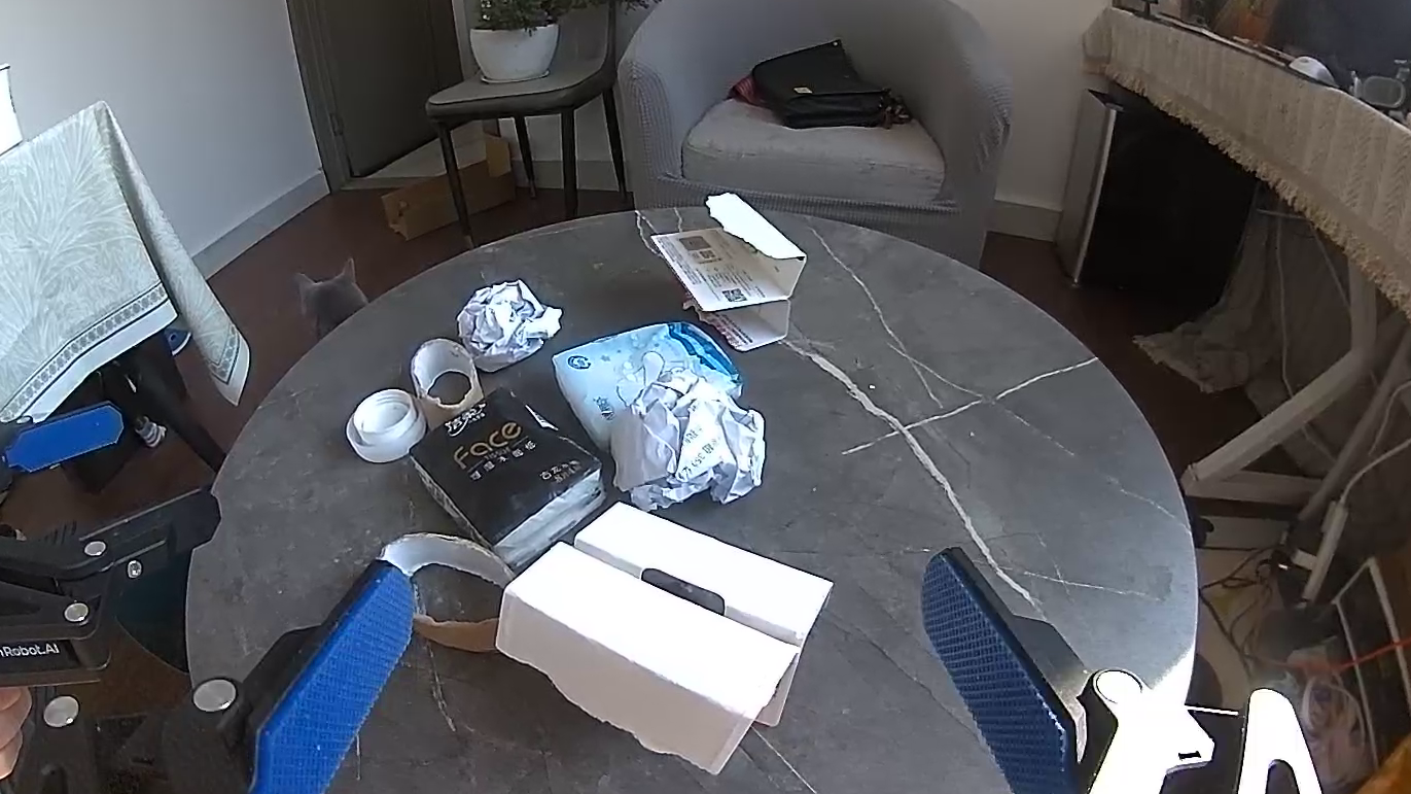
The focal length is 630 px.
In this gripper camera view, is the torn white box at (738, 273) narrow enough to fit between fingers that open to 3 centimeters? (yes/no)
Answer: No
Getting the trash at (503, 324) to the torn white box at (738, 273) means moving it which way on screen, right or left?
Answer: right
